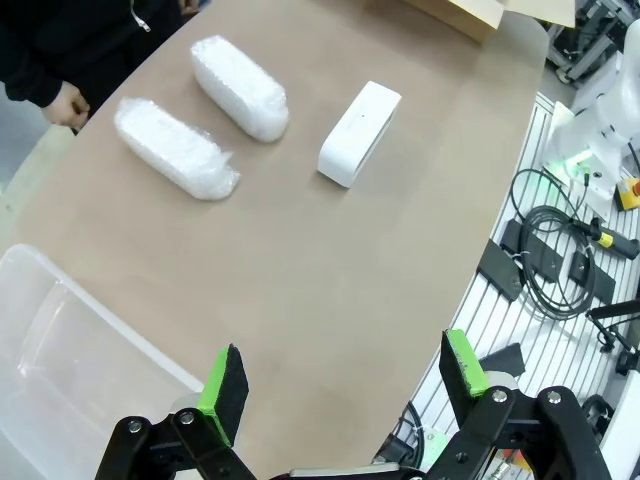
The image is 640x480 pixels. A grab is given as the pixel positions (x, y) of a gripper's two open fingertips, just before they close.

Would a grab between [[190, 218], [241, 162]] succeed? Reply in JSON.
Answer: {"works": false, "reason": "slips"}

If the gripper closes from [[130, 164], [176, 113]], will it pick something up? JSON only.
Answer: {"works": true}

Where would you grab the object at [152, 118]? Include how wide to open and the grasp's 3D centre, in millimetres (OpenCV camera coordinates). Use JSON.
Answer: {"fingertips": [[149, 177], [183, 117]], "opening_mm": 89, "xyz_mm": [-187, -121, 406]}

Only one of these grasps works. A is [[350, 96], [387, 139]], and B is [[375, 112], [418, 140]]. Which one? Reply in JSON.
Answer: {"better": "A", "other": "finger_hits_object"}

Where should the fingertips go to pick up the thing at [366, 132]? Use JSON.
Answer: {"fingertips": [[336, 119], [382, 144]]}

